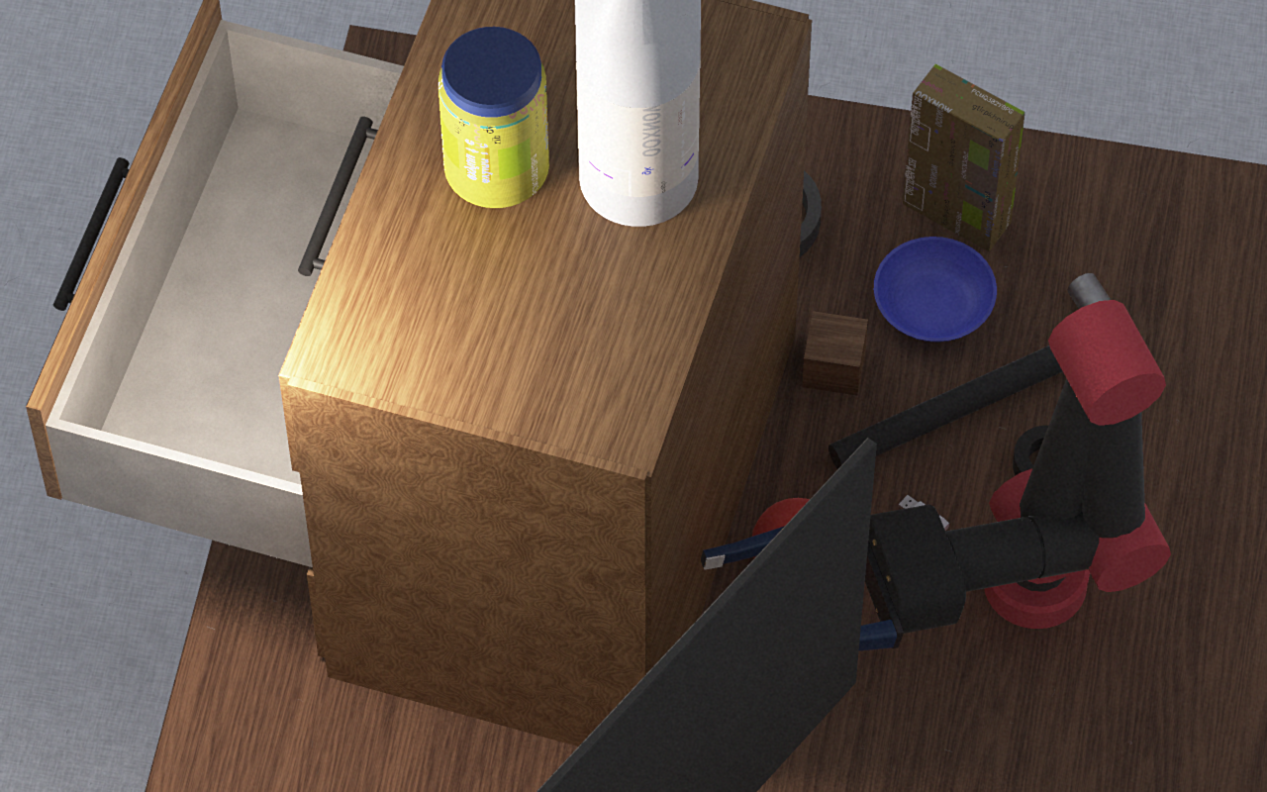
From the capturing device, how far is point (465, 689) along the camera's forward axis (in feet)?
11.725

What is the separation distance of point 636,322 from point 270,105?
566mm

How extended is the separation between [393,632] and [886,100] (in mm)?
1373

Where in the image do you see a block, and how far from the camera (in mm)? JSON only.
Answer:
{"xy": [834, 352], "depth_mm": 3732}

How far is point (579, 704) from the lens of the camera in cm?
353.3

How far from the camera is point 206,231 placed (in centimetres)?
365.7

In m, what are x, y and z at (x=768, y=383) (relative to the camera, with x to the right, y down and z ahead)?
(0.112, -0.010, 3.700)

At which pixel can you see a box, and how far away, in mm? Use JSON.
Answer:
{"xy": [962, 156], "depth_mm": 3745}

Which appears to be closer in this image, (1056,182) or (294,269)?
(294,269)

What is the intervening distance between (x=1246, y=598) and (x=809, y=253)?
48.5 centimetres

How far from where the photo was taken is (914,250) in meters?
3.816

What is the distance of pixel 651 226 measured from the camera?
3299 millimetres

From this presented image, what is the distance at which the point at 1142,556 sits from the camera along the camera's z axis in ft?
11.593

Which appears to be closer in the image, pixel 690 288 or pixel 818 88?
pixel 690 288

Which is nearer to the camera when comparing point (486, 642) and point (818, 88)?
point (486, 642)

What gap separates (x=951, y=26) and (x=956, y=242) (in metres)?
0.995

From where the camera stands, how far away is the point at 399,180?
10.892 feet

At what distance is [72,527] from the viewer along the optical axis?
14.647 ft

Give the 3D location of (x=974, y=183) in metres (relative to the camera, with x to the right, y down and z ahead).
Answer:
(0.287, -0.178, 3.766)
